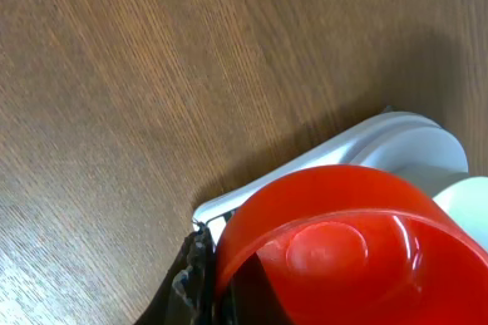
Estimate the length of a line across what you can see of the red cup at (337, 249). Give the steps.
True size ≈ 5.1 cm
Opposite edges: (217, 249), (484, 251)
Size in the image = √((484 - 217)² + (251 - 249)²) = 267 px
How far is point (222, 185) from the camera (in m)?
0.291
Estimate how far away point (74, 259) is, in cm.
26.4
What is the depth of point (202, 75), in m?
0.258
